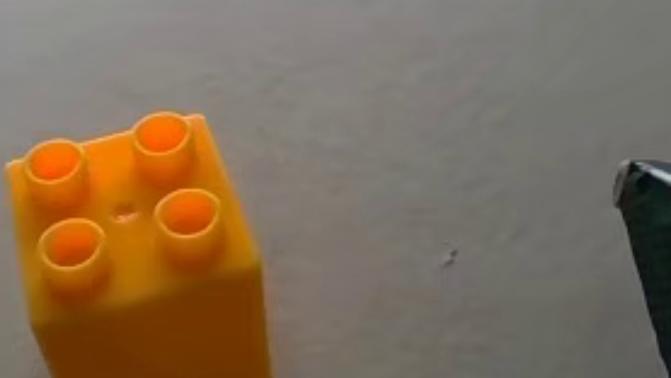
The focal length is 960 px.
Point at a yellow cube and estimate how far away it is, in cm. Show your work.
Location: (141, 282)
Edge pixels: (30, 317), (258, 249)
Size in the image = sqrt((258 - 30)**2 + (317 - 249)**2) = 238 px
Physical size ~ 3.1 cm
Depth = focal length * physical size / size in the image = 960 * 3.1 / 238 = 12.5 cm
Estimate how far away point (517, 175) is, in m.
0.179
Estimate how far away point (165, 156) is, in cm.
13.1
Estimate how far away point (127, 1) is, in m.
0.238
